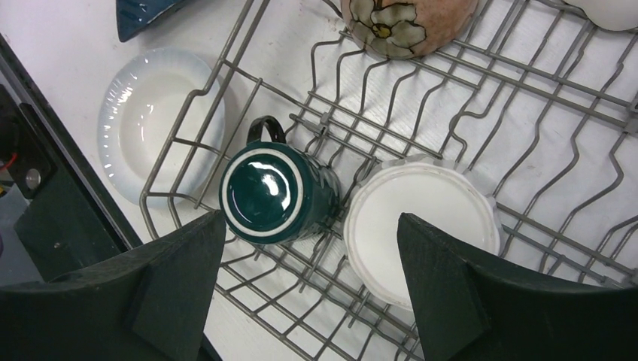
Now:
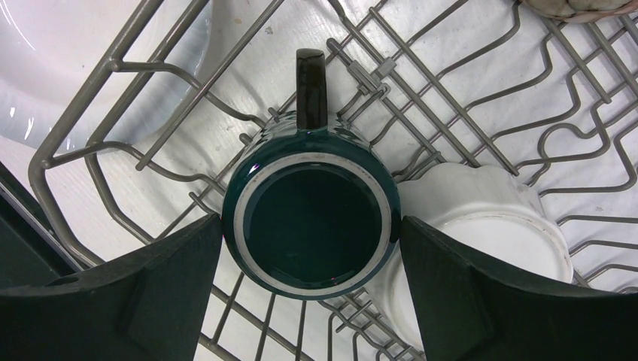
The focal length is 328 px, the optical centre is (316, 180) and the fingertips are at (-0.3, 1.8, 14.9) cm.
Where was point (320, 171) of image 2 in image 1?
[263, 157]
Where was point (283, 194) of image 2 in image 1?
[246, 173]
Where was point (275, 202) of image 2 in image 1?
[240, 177]
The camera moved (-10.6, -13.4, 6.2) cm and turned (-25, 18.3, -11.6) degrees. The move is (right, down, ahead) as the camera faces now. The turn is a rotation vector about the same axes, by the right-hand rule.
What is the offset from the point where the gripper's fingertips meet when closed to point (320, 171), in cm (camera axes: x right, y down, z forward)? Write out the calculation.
Match in image 1: (263, 157)
Lens distortion: small
Corrected for the turn = (263, 157) rotated by (25, -18.3, 11.6) degrees = (151, -43)
Disparity in y = -43 − 171 = -214 px
Pixels from centre = -43 − 180 = -223 px
Depth = (focal length × move down − pixels from centre × move ahead) / disparity = (328 × (-13.4) − (-223) × 6.2) / (-214) = (-4395.2 − (-1382.6)) / (-214) = -3012.6 / (-214) = 14.1 cm
Right of the camera = (x − centre x) × depth / focal length = (320 − 316) × 14.1 / 328 = 0.2 cm
Down from the camera = (y − centre y) × depth / focal length = (171 − 180) × 14.1 / 328 = -0.4 cm
Offset = (right, down, depth) − fingertips = (0.2, -0.4, 14.1) − (-0.3, 1.8, 14.9) = (0.5, -2.2, -0.8) cm
If I closed now, would that point be between the fingertips? no
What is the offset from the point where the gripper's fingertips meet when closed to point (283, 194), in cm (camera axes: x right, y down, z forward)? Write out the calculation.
Match in image 1: (246, 173)
Lens distortion: small
Corrected for the turn = (246, 173) rotated by (25, -18.3, 11.6) degrees = (125, -27)
Disparity in y = -27 − 194 = -221 px
Pixels from centre = -27 − 180 = -207 px
Depth = (focal length × move down − pixels from centre × move ahead) / disparity = (328 × (-13.4) − (-207) × 6.2) / (-221) = (-4395.2 − (-1283.4)) / (-221) = -3111.8 / (-221) = 14.1 cm
Right of the camera = (x − centre x) × depth / focal length = (283 − 316) × 14.1 / 328 = -1.4 cm
Down from the camera = (y − centre y) × depth / focal length = (194 − 180) × 14.1 / 328 = 0.6 cm
Offset = (right, down, depth) − fingertips = (-1.4, 0.6, 14.1) − (-0.3, 1.8, 14.9) = (-1.1, -1.2, -0.8) cm
If I closed now, would that point be between the fingertips? maybe
